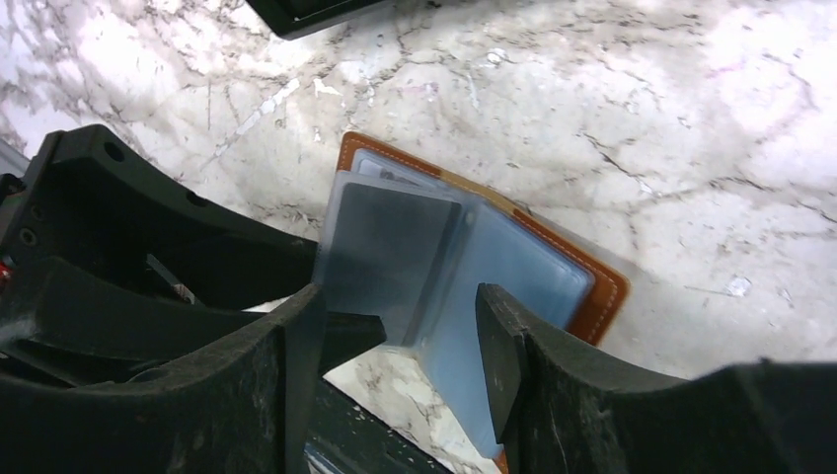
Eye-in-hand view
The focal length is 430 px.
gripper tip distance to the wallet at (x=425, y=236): 5 cm
